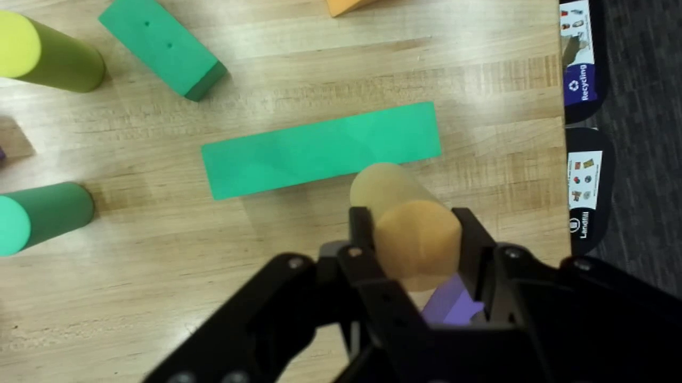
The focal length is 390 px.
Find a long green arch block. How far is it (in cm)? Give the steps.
Location: (266, 161)
Edges: (206, 173), (437, 127)
Size in pixels = √((437 - 206)² + (173 - 127)²) = 236 px
Actual size ≈ 15.0 cm
Distance from the camera = focal length × actual size / size in pixels = 390 × 15.0 / 236 = 24.8 cm
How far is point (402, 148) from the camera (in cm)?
25.3
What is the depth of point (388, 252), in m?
0.149
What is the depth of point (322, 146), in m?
0.248
